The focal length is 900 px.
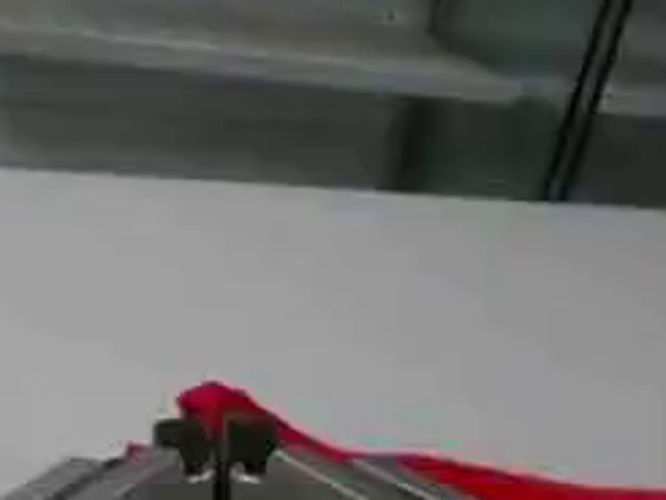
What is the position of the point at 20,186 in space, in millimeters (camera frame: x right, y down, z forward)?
(-182, -37, 500)

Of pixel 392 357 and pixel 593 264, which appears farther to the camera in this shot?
pixel 593 264

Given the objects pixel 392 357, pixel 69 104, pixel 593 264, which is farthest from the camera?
pixel 69 104

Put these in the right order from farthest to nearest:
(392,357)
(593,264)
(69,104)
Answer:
(69,104)
(593,264)
(392,357)

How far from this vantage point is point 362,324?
444 millimetres

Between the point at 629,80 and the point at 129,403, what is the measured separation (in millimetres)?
1449

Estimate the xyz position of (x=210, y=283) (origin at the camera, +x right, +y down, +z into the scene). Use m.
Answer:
(-0.062, 0.017, 0.444)

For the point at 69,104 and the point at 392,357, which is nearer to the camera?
the point at 392,357

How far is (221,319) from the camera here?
412 mm

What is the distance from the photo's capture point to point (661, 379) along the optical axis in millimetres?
468

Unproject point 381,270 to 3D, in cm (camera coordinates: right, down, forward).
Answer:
(2.4, 1.1, 50.9)

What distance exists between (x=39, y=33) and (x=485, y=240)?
0.80m

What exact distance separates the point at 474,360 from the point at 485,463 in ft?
0.27

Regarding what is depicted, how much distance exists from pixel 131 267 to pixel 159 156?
4.045 feet

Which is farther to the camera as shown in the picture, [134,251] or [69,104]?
[69,104]

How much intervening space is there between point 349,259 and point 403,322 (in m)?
0.07

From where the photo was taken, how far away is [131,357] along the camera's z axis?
1.194ft

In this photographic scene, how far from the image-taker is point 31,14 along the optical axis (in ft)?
4.01

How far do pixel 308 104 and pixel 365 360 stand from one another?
4.389 ft

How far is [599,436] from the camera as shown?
1.315 feet

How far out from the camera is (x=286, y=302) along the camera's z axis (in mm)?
446

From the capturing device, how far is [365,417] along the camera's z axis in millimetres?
369

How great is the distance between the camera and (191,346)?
385 mm
